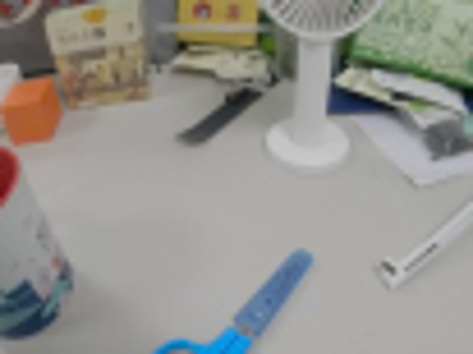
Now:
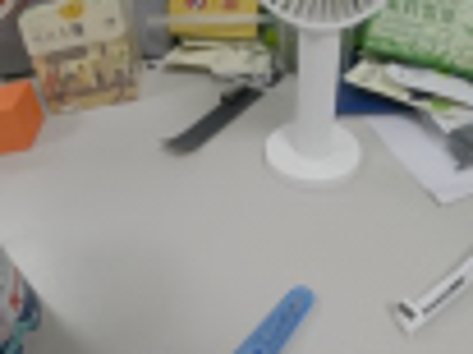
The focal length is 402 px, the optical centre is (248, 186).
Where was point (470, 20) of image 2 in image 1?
[446, 31]
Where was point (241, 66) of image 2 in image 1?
[242, 70]
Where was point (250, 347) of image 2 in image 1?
[261, 297]
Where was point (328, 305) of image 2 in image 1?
[324, 264]
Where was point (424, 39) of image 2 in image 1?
[404, 47]
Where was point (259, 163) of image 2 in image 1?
[260, 152]
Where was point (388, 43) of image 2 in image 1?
[372, 52]
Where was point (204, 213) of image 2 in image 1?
[216, 193]
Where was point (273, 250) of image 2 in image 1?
[276, 221]
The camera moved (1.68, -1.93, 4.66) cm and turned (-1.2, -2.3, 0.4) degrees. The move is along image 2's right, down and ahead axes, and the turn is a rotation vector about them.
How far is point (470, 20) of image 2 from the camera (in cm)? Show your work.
Same point in image 1: (446, 31)
Lens distortion: too large to triangulate
Estimated depth ≈ 30.6 cm
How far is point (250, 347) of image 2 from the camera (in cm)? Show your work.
Same point in image 1: (261, 297)
Lens distortion: too large to triangulate
Estimated depth ≈ 18.7 cm
